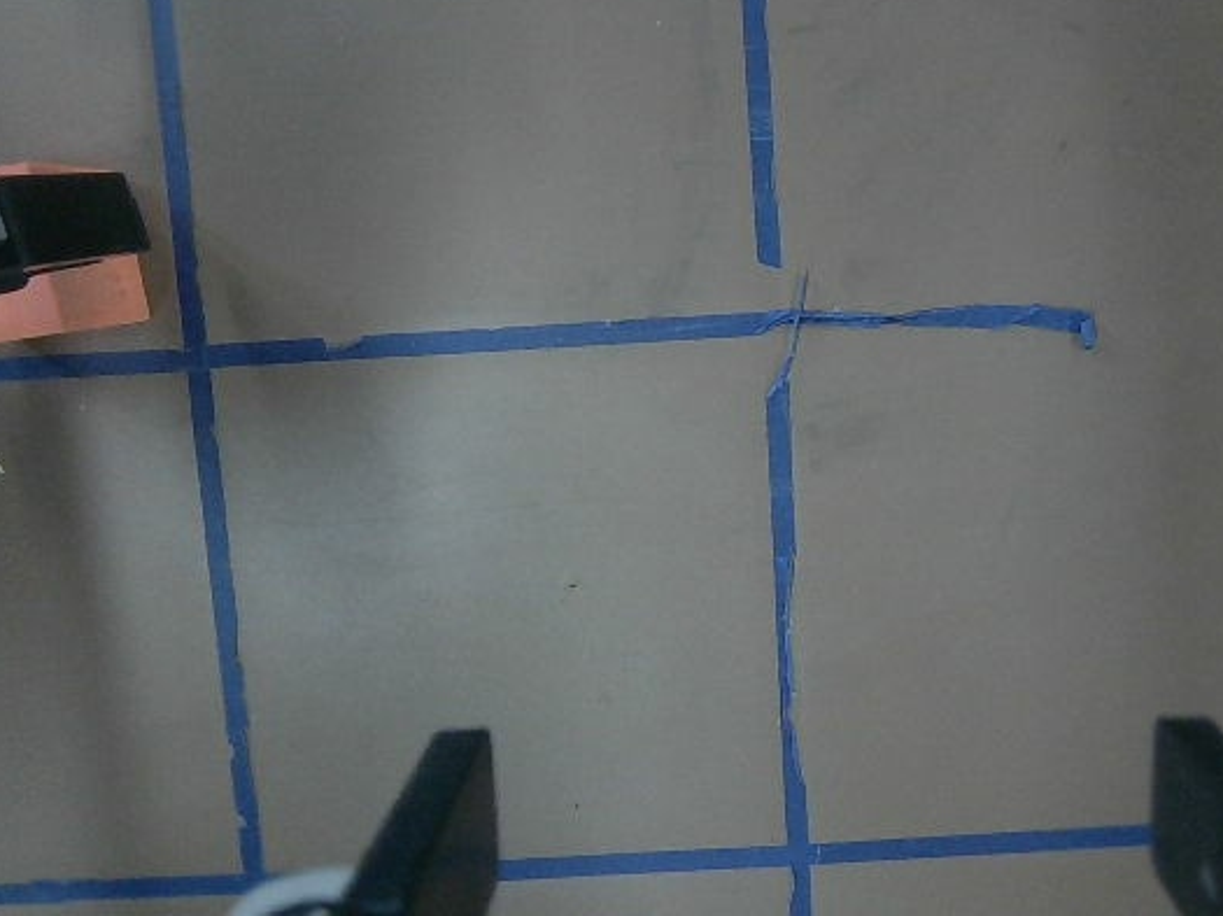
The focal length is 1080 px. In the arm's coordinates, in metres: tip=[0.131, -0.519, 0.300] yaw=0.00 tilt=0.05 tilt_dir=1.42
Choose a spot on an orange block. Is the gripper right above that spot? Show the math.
Orange block: at (96, 297)
Where the gripper would land: (765, 460)
Offset right in the image ≈ -0.258 m
Offset up in the image ≈ 0.075 m
Image right, in the arm's axes = (cos(yaw), sin(yaw)) = (cos(0.00), sin(0.00)) = (1.000, 0.000)
Image up, in the arm's axes = (-sin(yaw), cos(yaw)) = (0.000, 1.000)
Move = offset right × image right + offset up × image up = -0.258 × (1.000, 0.000) + 0.075 × (0.000, 1.000) = (-0.258, 0.075) m
Target = tip + move = (0.131, -0.519) + (-0.258, 0.075) = (-0.127, -0.444) m
Length of the move = √((-0.258)² + 0.075²) = 0.269 m
Lined up (within 0.02 m)? 0.269 ≥ 0.02, so no
